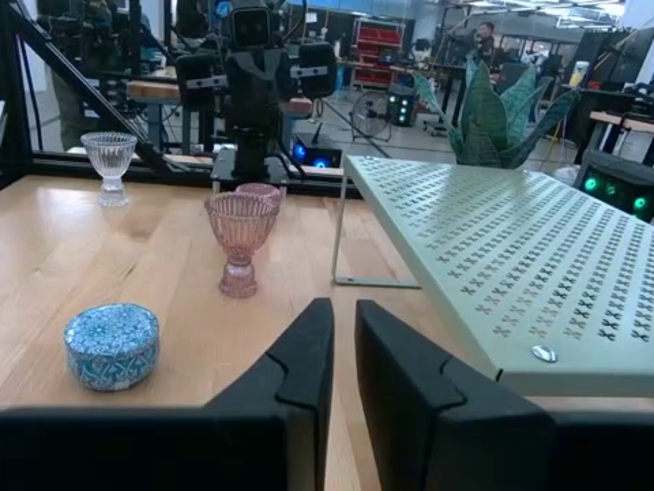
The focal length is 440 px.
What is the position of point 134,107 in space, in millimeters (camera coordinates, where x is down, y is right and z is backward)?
(-633, -883, -1972)

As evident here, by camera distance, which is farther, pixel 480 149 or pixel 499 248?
pixel 480 149

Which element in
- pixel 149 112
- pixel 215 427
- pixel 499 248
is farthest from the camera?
pixel 149 112

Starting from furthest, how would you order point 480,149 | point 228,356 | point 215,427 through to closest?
point 480,149 → point 228,356 → point 215,427

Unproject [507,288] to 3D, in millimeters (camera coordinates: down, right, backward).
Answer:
(21, 88, -219)

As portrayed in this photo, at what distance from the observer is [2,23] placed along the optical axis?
1.858ft

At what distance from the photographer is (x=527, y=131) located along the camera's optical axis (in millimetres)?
518

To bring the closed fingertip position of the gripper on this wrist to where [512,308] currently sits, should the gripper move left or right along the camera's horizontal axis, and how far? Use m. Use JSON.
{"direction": "right", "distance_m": 0.078}

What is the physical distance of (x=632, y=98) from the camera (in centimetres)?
329.9

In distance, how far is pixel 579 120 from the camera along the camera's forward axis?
365.0 centimetres

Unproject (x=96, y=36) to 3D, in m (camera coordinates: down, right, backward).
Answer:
(-0.927, -1.024, -1.894)

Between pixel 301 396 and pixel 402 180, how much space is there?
32.0 centimetres

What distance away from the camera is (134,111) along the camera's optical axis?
6.503ft

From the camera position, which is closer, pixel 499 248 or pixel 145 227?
pixel 499 248

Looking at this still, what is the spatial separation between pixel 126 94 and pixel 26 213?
1536 mm

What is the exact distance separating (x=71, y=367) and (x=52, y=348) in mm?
50

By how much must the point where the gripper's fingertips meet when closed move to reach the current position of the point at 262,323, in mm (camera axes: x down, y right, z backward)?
(51, -63, -278)

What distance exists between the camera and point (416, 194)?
1.111 ft

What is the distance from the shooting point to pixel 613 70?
3.649 m

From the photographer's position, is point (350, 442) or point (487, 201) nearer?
point (350, 442)

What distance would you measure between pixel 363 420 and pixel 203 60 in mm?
436

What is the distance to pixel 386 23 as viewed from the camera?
180.26 inches

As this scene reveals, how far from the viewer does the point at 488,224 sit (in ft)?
0.976

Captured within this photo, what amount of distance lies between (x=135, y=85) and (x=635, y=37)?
12.471 ft

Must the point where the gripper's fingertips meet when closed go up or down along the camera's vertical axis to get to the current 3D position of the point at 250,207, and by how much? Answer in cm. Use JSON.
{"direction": "up", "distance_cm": 5.3}

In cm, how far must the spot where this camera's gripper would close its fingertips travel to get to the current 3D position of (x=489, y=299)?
11.9

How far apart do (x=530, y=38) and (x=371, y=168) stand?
4.739 m
